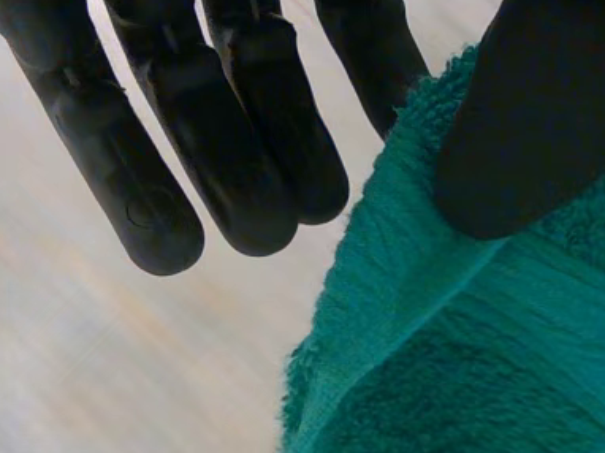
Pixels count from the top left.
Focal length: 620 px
> Please compute the straight-line distance between the surface at <87, 373> and the surface at <190, 319>.
About 9.3 centimetres
> Find the depth of the surface at <87, 373>.
About 50.4 centimetres
> Camera distance of the surface at <273, 262>?
About 52.5 centimetres
> What's the range from the camera to the surface at <49, 276>?
About 52.0 centimetres
> Find the real distance, not the image one, between the surface at <49, 276> and the surface at <15, 263>.
About 3.1 centimetres
> Between the surface at <64, 227> and the surface at <282, 319>, what's the distance?
About 19.9 centimetres
> Need depth of the surface at <190, 319> from the camera.
About 51.4 centimetres
